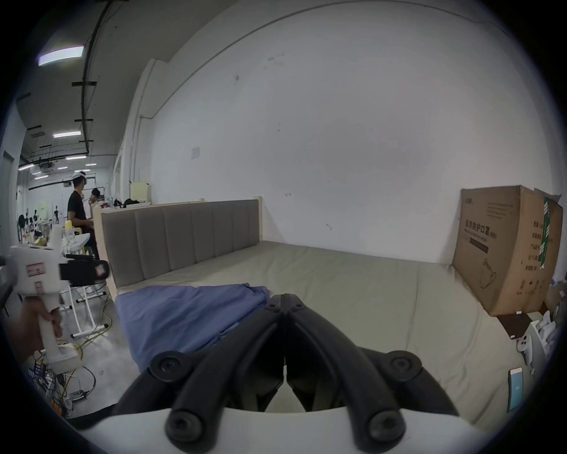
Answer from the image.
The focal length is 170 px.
<question>Which of the two, the point at (229,205) or the point at (255,230), is further from the camera?
A: the point at (255,230) B: the point at (229,205)</question>
<answer>A: the point at (255,230)</answer>
<question>How far back from the lens is the point at (418,261)?
A: 86 centimeters B: 181 centimeters C: 19 centimeters D: 40 centimeters</question>
<answer>A: 86 centimeters</answer>
<question>Depth estimate for the point at (143,173), please.
A: 866 centimeters B: 328 centimeters C: 1407 centimeters D: 533 centimeters</question>
<answer>B: 328 centimeters</answer>
<question>Find the distance between the point at (369,263) and the camera.
A: 41 centimeters B: 88 centimeters</question>
<answer>B: 88 centimeters</answer>
<question>Estimate the camera's range to the point at (288,197).
A: 984 centimeters B: 256 centimeters C: 131 centimeters D: 502 centimeters</question>
<answer>C: 131 centimeters</answer>
<question>Work out how far the point at (231,98) is from the camera's viewpoint.
A: 407 centimeters B: 242 centimeters C: 144 centimeters D: 86 centimeters</question>
<answer>C: 144 centimeters</answer>
<question>How far is the point at (369,263) from the point at (288,197)?
A: 144 centimeters B: 76 centimeters C: 272 centimeters</question>
<answer>B: 76 centimeters</answer>
